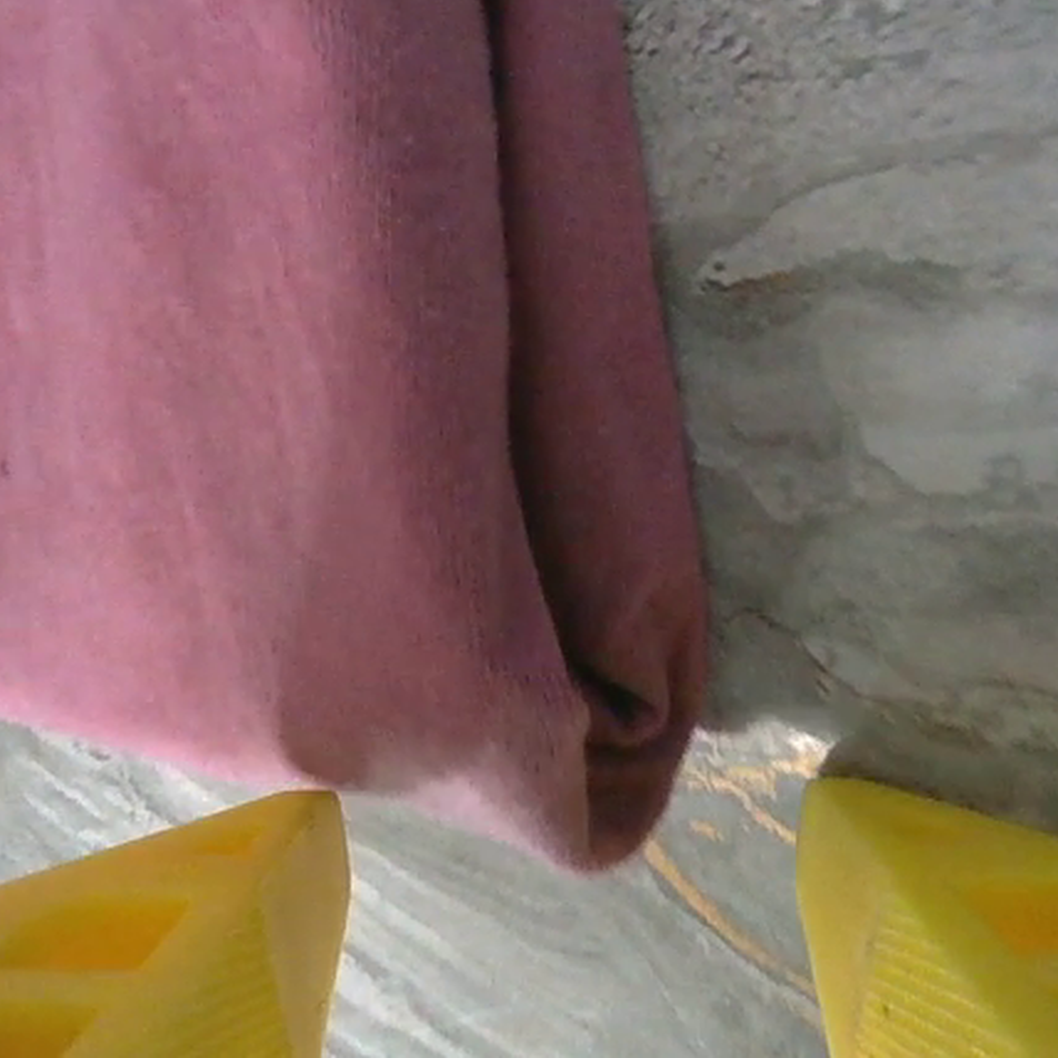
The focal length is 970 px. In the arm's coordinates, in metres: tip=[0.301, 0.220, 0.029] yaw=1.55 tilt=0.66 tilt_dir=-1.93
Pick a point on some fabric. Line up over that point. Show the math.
Fabric: pixel (226, 421)
Going straight down, the gripper lands at: (572, 831)
Gap right in the image ≈ -0.038 m
Gap up in the image ≈ 0.038 m
Image right, in the arm's axes = (cos(yaw), sin(yaw)) = (cos(1.55), sin(1.55)) = (0.021, 1.000)
Image up, in the arm's axes = (-sin(yaw), cos(yaw)) = (-1.000, 0.021)
Move = gap right × image right + gap up × image up = -0.038 × (0.021, 1.000) + 0.038 × (-1.000, 0.021) = (-0.039, -0.037) m
New position = tip + move = (0.301, 0.220) + (-0.039, -0.037) = (0.262, 0.183) m
Length of the move = √((-0.039)² + (-0.037)²) = 0.054 m
Lined up already (within 0.02 m)? 0.054 ≥ 0.02, so no
